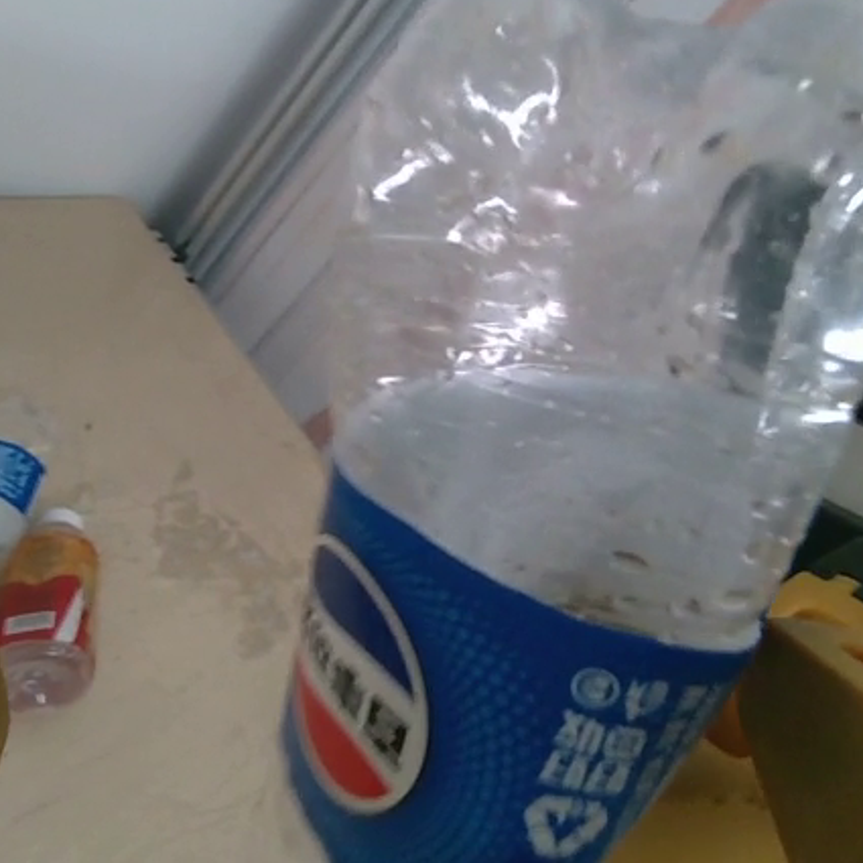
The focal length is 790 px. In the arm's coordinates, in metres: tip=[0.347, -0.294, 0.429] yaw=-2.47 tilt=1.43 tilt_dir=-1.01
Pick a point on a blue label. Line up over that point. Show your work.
Blue label: at (468, 721)
Where the gripper would land: (364, 659)
Gap right in the picture ~ -0.004 m
Gap up in the picture ~ -0.019 m
Picture right, in the arm's axes = (cos(yaw), sin(yaw)) = (cos(-2.47), sin(-2.47)) = (-0.783, -0.622)
Picture up, in the arm's axes = (-sin(yaw), cos(yaw)) = (0.622, -0.783)
Move = gap right * picture right + gap up * picture up = -0.004 * (-0.783, -0.622) + (-0.019) * (0.622, -0.783) = (-0.009, 0.017) m
Goal = tip + move = (0.347, -0.294) + (-0.009, 0.017) = (0.338, -0.277) m
Distance to move = sqrt((-0.009)**2 + 0.017**2) = 0.019 m
Lined up already (within 0.02 m)? 0.019 < 0.02, so yes
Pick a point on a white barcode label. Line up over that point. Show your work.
White barcode label: at (33, 620)
Where the gripper would land: (364, 659)
Gap right in the picture ~ 0.028 m (as if seen from straight overhead; perspective puts the point's pixel left of the landing spot)
Gap up in the picture ~ 0.212 m
Picture right, in the arm's axes = (cos(yaw), sin(yaw)) = (cos(-2.47), sin(-2.47)) = (-0.783, -0.622)
Picture up, in the arm's axes = (-sin(yaw), cos(yaw)) = (0.622, -0.783)
Move = gap right * picture right + gap up * picture up = 0.028 * (-0.783, -0.622) + 0.212 * (0.622, -0.783) = (0.110, -0.183) m
Goal = tip + move = (0.347, -0.294) + (0.110, -0.183) = (0.457, -0.477) m
Distance to move = sqrt(0.110**2 + (-0.183)**2) = 0.214 m
Lined up already (within 0.02 m)? 0.214 >= 0.02, so no
